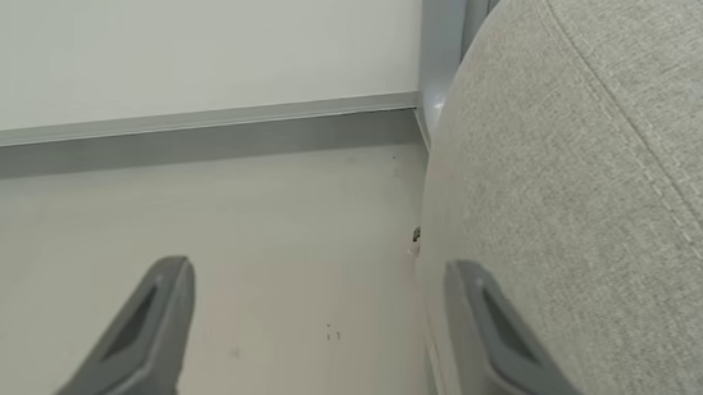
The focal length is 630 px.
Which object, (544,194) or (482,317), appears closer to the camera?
(482,317)

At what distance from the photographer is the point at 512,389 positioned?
0.084 metres

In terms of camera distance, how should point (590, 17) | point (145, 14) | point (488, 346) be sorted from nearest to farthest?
1. point (488, 346)
2. point (590, 17)
3. point (145, 14)

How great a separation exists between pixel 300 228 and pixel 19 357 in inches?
10.72

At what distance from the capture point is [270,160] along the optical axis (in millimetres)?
679

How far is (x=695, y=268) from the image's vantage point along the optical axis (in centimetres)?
16.7

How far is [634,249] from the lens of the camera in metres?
0.184

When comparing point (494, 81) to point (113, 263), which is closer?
point (494, 81)

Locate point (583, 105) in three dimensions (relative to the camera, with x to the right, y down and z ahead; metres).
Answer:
(0.080, -0.031, 0.227)

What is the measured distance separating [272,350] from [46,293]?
0.730 ft

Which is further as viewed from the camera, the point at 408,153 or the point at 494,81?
the point at 408,153

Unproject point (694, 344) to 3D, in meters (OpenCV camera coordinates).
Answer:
(0.084, 0.036, 0.158)

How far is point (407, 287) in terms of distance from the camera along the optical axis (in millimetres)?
551

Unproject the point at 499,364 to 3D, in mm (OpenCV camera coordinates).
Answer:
(20, 23, 88)

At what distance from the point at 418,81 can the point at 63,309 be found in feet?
1.317

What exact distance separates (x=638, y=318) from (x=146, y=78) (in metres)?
0.531

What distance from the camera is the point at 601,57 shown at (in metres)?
0.234

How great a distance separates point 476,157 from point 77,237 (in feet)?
1.513

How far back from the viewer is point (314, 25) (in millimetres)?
590

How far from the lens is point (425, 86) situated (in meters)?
0.629

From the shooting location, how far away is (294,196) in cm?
63.6

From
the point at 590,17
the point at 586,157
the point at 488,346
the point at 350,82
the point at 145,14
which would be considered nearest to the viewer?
the point at 488,346

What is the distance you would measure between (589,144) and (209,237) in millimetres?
441
